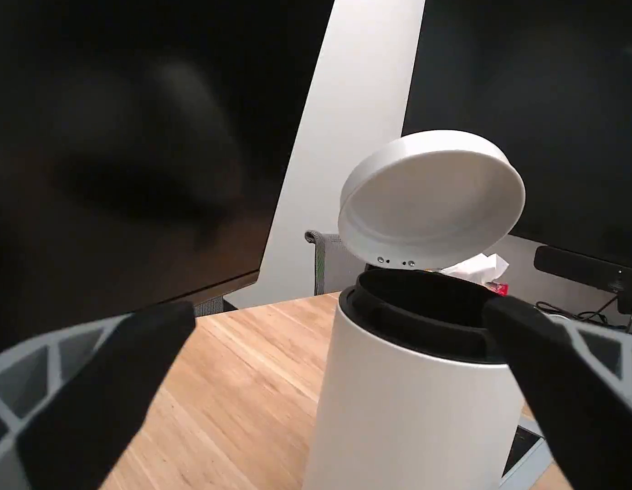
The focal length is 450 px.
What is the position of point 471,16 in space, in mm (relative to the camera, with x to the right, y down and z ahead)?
(513, -746, 1334)

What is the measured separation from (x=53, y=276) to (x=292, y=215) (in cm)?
196.7

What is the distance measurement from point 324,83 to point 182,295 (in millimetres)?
1845

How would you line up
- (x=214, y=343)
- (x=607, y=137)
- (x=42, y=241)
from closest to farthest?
1. (x=42, y=241)
2. (x=214, y=343)
3. (x=607, y=137)

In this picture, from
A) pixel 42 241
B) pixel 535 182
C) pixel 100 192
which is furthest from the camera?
pixel 535 182

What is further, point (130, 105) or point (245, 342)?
point (245, 342)

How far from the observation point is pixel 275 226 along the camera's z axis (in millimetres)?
2283

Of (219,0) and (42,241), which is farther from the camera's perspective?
(219,0)

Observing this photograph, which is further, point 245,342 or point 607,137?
point 607,137

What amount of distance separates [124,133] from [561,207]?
124.3cm

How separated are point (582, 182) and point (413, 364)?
43.29 inches

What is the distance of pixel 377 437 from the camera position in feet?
1.057

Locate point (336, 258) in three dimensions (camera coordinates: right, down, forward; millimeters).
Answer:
(57, 40, 1224)

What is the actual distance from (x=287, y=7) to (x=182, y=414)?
1.599ft

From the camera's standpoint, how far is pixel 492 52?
129.4cm

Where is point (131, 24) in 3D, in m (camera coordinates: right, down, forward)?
(-0.095, -0.110, 0.209)

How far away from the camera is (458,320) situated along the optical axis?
428 mm

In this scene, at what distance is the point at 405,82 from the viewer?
167.5cm

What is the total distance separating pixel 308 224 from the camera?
82.51 inches

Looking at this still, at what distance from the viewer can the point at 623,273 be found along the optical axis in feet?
3.501

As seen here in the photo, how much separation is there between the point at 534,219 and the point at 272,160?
43.10 inches

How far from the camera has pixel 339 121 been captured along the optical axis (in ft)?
6.365

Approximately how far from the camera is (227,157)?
1.073 ft
